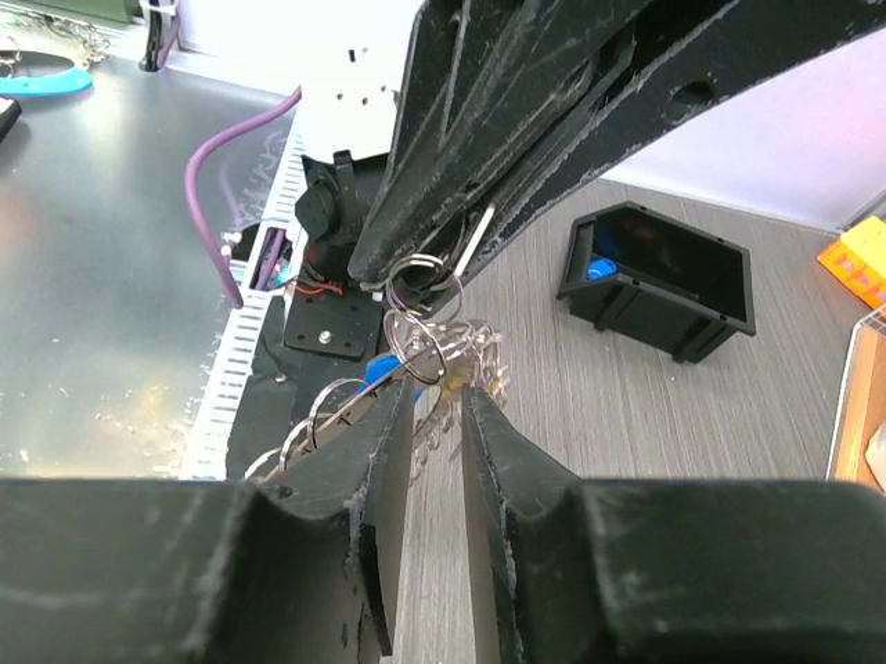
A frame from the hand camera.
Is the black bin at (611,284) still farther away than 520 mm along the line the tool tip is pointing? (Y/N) N
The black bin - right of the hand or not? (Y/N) Y
